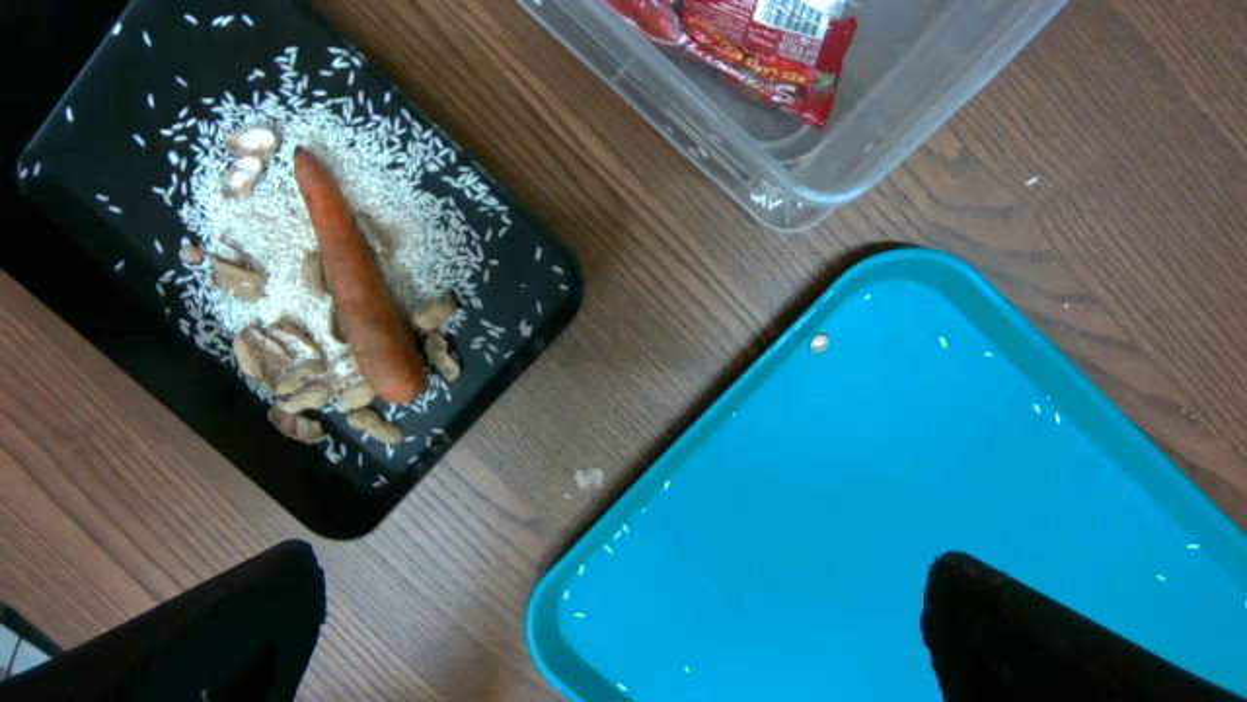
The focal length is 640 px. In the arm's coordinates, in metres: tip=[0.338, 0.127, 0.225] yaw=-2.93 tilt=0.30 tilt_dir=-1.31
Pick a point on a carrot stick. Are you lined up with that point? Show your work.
Carrot stick: pixel (378, 334)
Going straight down, the gripper lands at: (632, 349)
Error right in the image ≈ -0.120 m
Error up in the image ≈ 0.009 m
Image right, in the arm's axes = (cos(yaw), sin(yaw)) = (cos(-2.93), sin(-2.93)) = (-0.978, -0.210)
Image up, in the arm's axes = (-sin(yaw), cos(yaw)) = (0.210, -0.978)
Move = error right × image right + error up × image up = -0.120 × (-0.978, -0.210) + 0.009 × (0.210, -0.978) = (0.119, 0.016) m
Target = tip + move = (0.338, 0.127) + (0.119, 0.016) = (0.457, 0.143) m
Length of the move = √(0.119² + 0.016²) = 0.120 m
Lined up (within 0.02 m)? 0.120 ≥ 0.02, so no
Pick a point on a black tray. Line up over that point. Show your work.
Black tray: pixel (84, 158)
Going straight down, the gripper lands at: (632, 349)
Error right in the image ≈ -0.277 m
Error up in the image ≈ 0.094 m
Image right, in the arm's axes = (cos(yaw), sin(yaw)) = (cos(-2.93), sin(-2.93)) = (-0.978, -0.210)
Image up, in the arm's axes = (-sin(yaw), cos(yaw)) = (0.210, -0.978)
Move = error right × image right + error up × image up = -0.277 × (-0.978, -0.210) + 0.094 × (0.210, -0.978) = (0.291, -0.034) m
Target = tip + move = (0.338, 0.127) + (0.291, -0.034) = (0.629, 0.093) m
Length of the move = √(0.291² + (-0.034)²) = 0.293 m
Lined up to begin with (within 0.02 m)? 0.293 ≥ 0.02, so no
